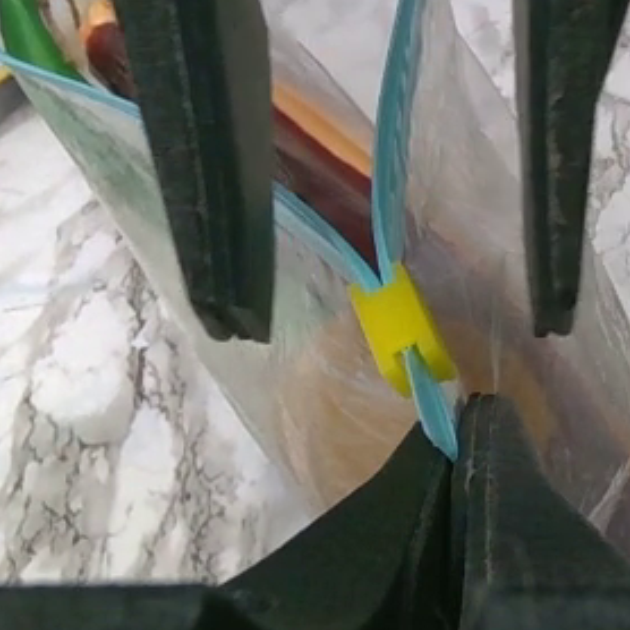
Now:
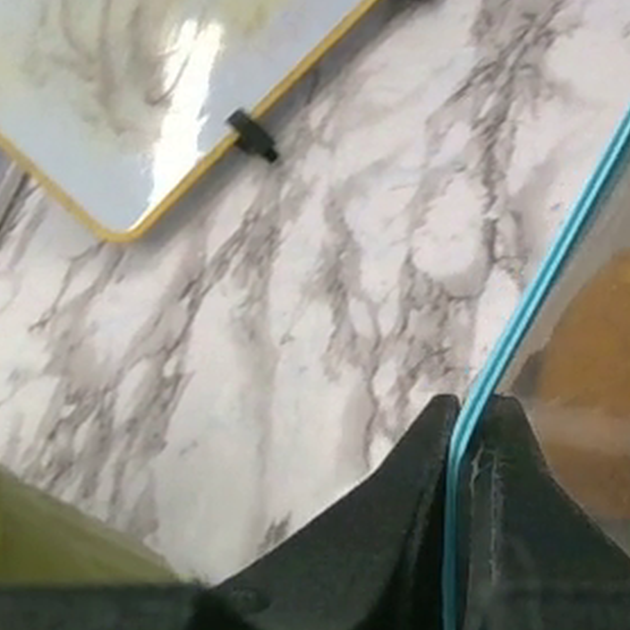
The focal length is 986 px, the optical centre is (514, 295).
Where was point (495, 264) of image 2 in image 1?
[143, 402]
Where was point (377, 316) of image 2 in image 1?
out of view
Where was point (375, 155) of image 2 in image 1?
out of view
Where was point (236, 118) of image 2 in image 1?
out of view
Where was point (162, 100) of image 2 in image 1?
out of view
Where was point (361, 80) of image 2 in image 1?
out of view
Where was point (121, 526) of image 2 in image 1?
out of view
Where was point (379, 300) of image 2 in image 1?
out of view
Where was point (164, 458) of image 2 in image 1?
out of view
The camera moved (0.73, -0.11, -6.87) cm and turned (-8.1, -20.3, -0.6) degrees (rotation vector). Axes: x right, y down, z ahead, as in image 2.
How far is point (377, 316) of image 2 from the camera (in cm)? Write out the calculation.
Match in image 1: out of view, so can't triangulate
Estimated depth ≈ 52.8 cm
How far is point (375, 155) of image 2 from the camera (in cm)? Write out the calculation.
Match in image 1: out of view, so can't triangulate
Estimated depth ≈ 59.0 cm
